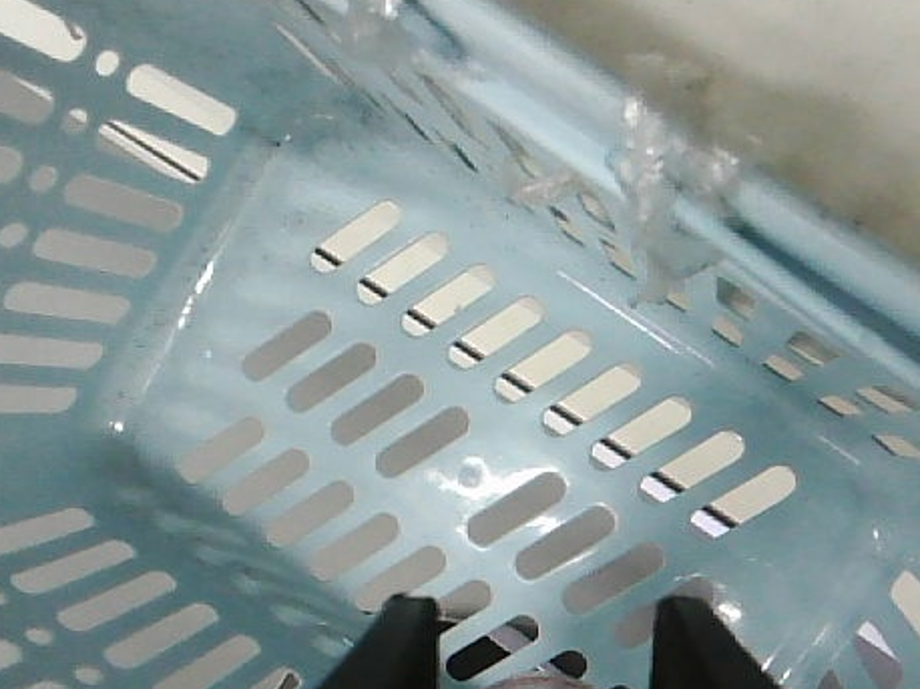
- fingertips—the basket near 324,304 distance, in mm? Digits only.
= 234
